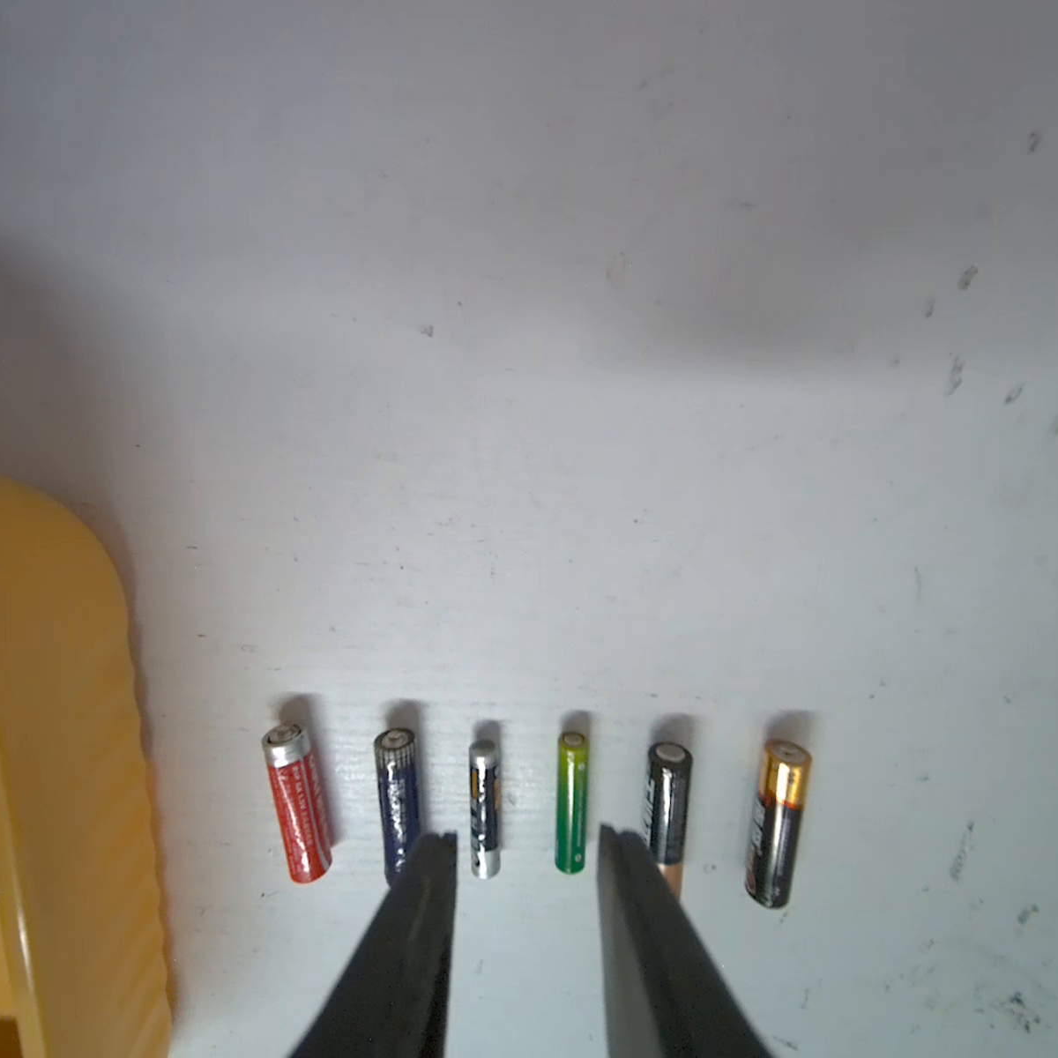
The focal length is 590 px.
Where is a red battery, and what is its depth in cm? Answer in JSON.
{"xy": [299, 795], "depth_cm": 18.7}
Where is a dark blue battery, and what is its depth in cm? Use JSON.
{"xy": [392, 747], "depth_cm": 18.5}
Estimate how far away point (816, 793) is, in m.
0.20
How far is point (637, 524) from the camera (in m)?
0.18
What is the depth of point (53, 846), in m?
0.14
